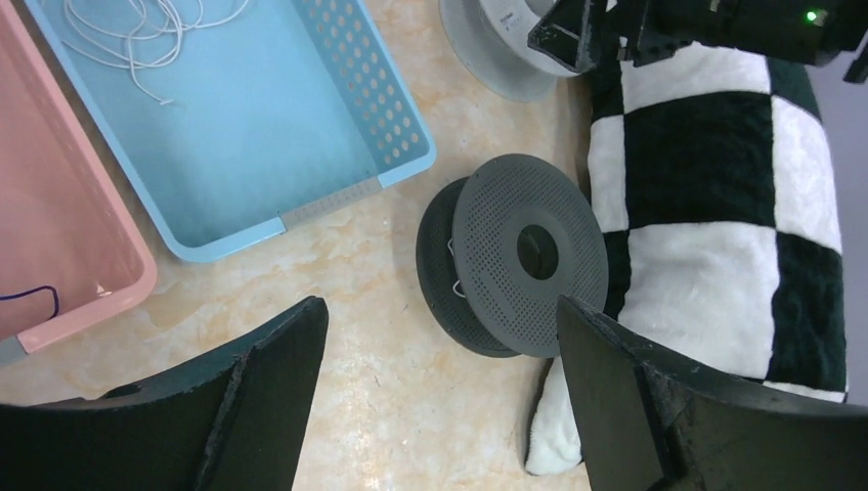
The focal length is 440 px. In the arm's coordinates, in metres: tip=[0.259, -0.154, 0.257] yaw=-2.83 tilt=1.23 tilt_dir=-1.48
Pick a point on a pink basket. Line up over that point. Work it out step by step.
Pink basket: pixel (72, 235)
Where the gripper would land: (279, 346)
Gap right in the image ≈ -0.142 m
Gap up in the image ≈ 0.065 m
Image right, in the arm's axes = (cos(yaw), sin(yaw)) = (cos(-2.83), sin(-2.83)) = (-0.952, -0.307)
Image up, in the arm's axes = (-sin(yaw), cos(yaw)) = (0.307, -0.952)
Move = gap right × image right + gap up × image up = -0.142 × (-0.952, -0.307) + 0.065 × (0.307, -0.952) = (0.155, -0.018) m
Target = tip + move = (0.259, -0.154) + (0.155, -0.018) = (0.414, -0.172) m
Length of the move = √(0.155² + (-0.018)²) = 0.156 m
Lined up to begin with (within 0.02 m)? 0.156 ≥ 0.02, so no
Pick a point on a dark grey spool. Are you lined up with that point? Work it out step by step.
Dark grey spool: pixel (527, 251)
Where the gripper would land: (279, 346)
Gap right in the image ≈ 0.223 m
Gap up in the image ≈ 0.102 m
Image right, in the arm's axes = (cos(yaw), sin(yaw)) = (cos(-2.83), sin(-2.83)) = (-0.952, -0.307)
Image up, in the arm's axes = (-sin(yaw), cos(yaw)) = (0.307, -0.952)
Move = gap right × image right + gap up × image up = 0.223 × (-0.952, -0.307) + 0.102 × (0.307, -0.952) = (-0.181, -0.166) m
Target = tip + move = (0.259, -0.154) + (-0.181, -0.166) = (0.078, -0.320) m
Length of the move = √((-0.181)² + (-0.166)²) = 0.246 m
Lined up (within 0.02 m)? 0.246 ≥ 0.02, so no
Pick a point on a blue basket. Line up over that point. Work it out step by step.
Blue basket: pixel (338, 123)
Where the gripper would land: (279, 346)
Gap right in the image ≈ 0.030 m
Gap up in the image ≈ 0.206 m
Image right, in the arm's axes = (cos(yaw), sin(yaw)) = (cos(-2.83), sin(-2.83)) = (-0.952, -0.307)
Image up, in the arm's axes = (-sin(yaw), cos(yaw)) = (0.307, -0.952)
Move = gap right × image right + gap up × image up = 0.030 × (-0.952, -0.307) + 0.206 × (0.307, -0.952) = (0.035, -0.205) m
Target = tip + move = (0.259, -0.154) + (0.035, -0.205) = (0.294, -0.359) m
Length of the move = √(0.035² + (-0.205)²) = 0.208 m
Lined up to begin with (within 0.02 m)? 0.208 ≥ 0.02, so no
